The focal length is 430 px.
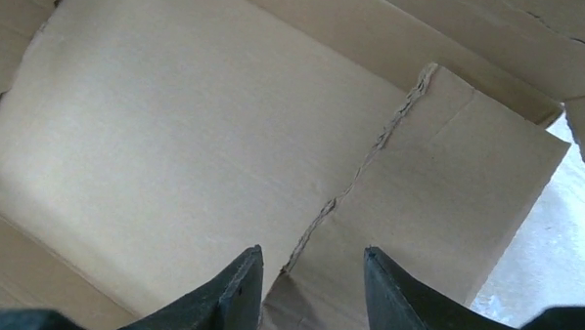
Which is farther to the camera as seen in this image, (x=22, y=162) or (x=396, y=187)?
(x=22, y=162)

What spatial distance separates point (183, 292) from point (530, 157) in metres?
0.18

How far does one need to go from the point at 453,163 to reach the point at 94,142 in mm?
195

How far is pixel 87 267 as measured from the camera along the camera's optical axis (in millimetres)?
242

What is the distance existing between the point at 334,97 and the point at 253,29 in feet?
0.19

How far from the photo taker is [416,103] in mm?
151

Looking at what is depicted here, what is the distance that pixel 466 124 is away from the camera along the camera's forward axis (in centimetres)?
14.8

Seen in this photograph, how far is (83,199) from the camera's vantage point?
24.5 centimetres

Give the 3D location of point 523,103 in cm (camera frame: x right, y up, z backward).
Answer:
(9.0, 2.4, -15.9)

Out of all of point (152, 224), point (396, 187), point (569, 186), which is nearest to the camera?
point (396, 187)

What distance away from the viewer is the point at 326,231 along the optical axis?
0.15 meters

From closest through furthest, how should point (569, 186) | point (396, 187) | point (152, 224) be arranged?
point (396, 187) < point (569, 186) < point (152, 224)

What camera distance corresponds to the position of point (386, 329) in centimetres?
9.9

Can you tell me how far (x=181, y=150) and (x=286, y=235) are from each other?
0.243 ft

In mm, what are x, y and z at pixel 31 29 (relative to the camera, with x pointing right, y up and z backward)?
(-149, 78, -252)

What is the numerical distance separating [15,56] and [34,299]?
0.14 metres

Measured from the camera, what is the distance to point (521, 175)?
0.14 meters

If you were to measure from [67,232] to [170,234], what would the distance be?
6.1cm

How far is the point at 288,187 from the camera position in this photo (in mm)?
226

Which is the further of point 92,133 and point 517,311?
point 92,133

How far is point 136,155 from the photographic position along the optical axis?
9.49 inches

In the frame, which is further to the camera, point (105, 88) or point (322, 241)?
point (105, 88)

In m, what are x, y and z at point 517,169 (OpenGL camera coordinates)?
(0.080, -0.002, -0.145)
